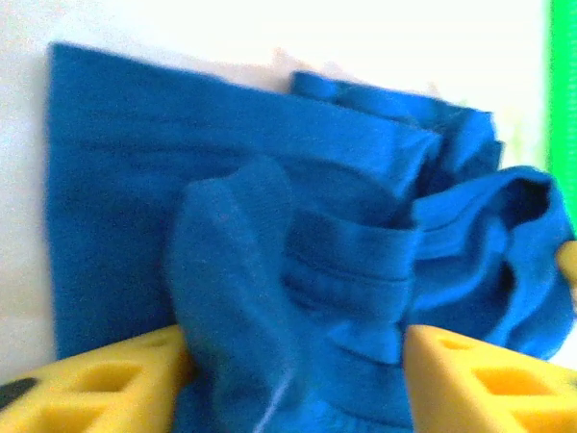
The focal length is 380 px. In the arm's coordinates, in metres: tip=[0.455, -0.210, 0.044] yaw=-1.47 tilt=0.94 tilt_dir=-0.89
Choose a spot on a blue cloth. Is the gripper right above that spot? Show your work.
Blue cloth: pixel (323, 216)
Going straight down, the gripper lands at: (239, 322)
Gap right in the image ≈ 0.011 m
Gap up in the image ≈ 0.031 m
Image right, in the arm's axes = (cos(yaw), sin(yaw)) = (cos(-1.47), sin(-1.47)) = (0.101, -0.995)
Image up, in the arm's axes = (-sin(yaw), cos(yaw)) = (0.995, 0.101)
Move = gap right × image right + gap up × image up = 0.011 × (0.101, -0.995) + 0.031 × (0.995, 0.101) = (0.032, -0.008) m
Goal = tip + move = (0.455, -0.210) + (0.032, -0.008) = (0.487, -0.218) m
Length of the move = √(0.032² + (-0.008)²) = 0.033 m
Lined up (within 0.02 m)? 0.033 ≥ 0.02, so no
